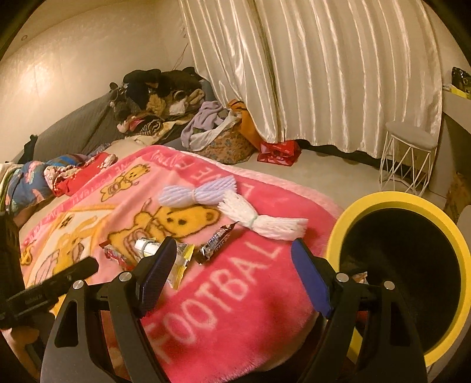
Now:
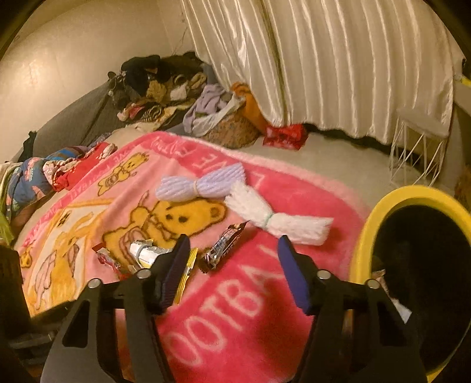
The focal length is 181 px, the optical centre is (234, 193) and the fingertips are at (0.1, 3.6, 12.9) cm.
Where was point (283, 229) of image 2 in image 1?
[265, 227]
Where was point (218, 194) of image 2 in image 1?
[213, 201]
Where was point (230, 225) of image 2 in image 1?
[222, 226]
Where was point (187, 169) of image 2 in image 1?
[186, 180]
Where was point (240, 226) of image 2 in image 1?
[230, 226]
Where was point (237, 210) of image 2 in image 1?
[228, 213]
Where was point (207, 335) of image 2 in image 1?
[200, 315]
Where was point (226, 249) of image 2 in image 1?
[219, 244]
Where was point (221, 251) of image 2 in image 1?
[214, 245]
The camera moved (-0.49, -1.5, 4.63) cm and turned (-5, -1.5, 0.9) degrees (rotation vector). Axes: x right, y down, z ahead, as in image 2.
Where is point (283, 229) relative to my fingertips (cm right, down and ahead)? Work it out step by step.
In image 1: (265, 227)
Lens distortion: small
Without the rotation = (265, 227) rotated by (5, 1.5, -0.9) degrees = (270, 210)
Disparity in y = 210 - 229 = -19 px
Pixels from centre = 210 - 193 = 17 px
Depth = (focal length · move down - pixels from centre · move ahead) / disparity = (181 · (-1.5) - 17 · 4.63) / (-19) = (-271.5 - 78.71) / (-19) = -350.21 / (-19) = 18.4 cm
Right of the camera ≈ 5.3 cm
Down from the camera ≈ 3.8 cm
From the fingertips = (right, down, depth) - fingertips = (5.3, 3.8, 18.4) - (0.1, 3.6, 12.9) = (5.2, 0.2, 5.5) cm
Would closing now pinch that exact spot? no
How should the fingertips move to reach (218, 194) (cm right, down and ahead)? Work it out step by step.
In image 1: (213, 201)
Lens distortion: small
Without the rotation = (213, 201) rotated by (5, 1.5, -0.9) degrees = (218, 185)
Disparity in y = 185 - 194 = -9 px, too small to triangulate
Depth by eye ≈ 27.0 cm
Right of the camera = (x - centre x) · depth / focal length = (218 - 234) · 27.0 / 181 = -2.4 cm
Down from the camera = (y - centre y) · depth / focal length = (194 - 193) · 27.0 / 181 = 0.1 cm
From the fingertips = (right, down, depth) - fingertips = (-2.4, 0.1, 27.0) - (0.1, 3.6, 12.9) = (-2.5, -3.5, 14.1) cm
Would closing now pinch that exact spot? no
